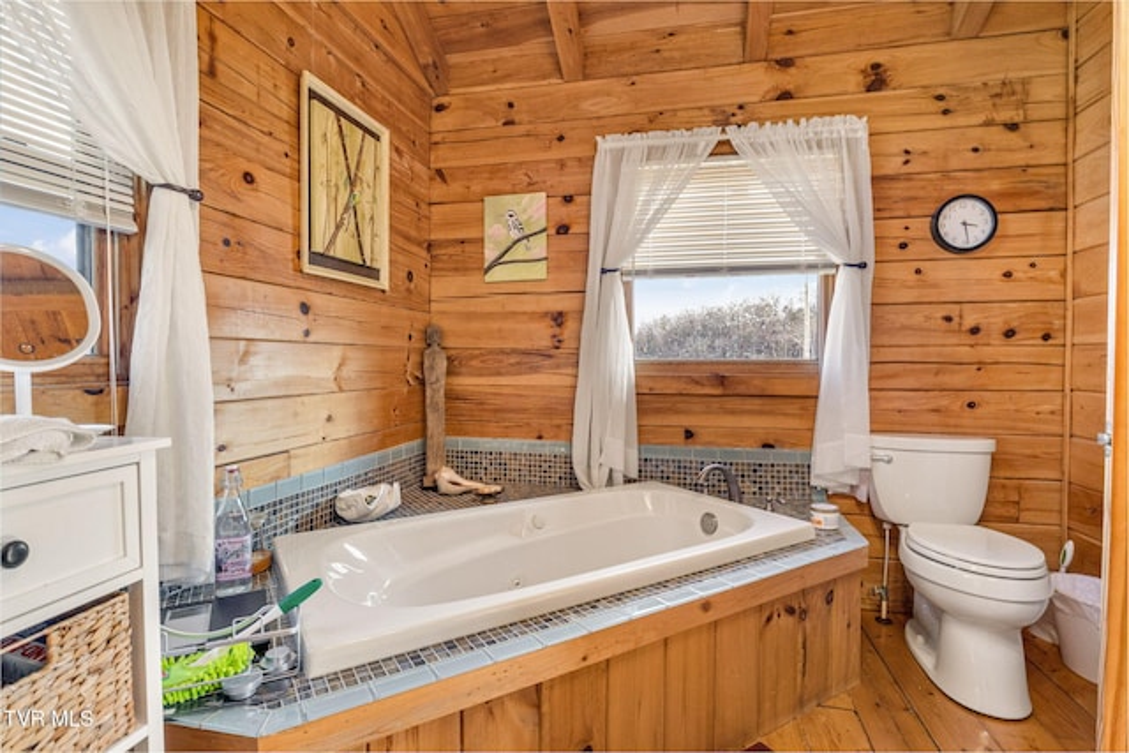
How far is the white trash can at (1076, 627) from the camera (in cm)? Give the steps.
Opposite edges: (1076, 573), (1076, 674)
Actual size ≈ 35.1 cm
Size in the image = 674 − 573 = 101 px
Focal length ≈ 490 px
Depth = focal length × actual size ÷ size in the image = 490 × 35.1 ÷ 101 = 170.3 cm
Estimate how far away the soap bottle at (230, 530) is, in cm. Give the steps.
Opposite edges: (233, 466), (233, 592)
Actual size ≈ 33.2 cm
Size in the image = 592 − 466 = 126 px
Depth = focal length × actual size ÷ size in the image = 490 × 33.2 ÷ 126 = 129.1 cm
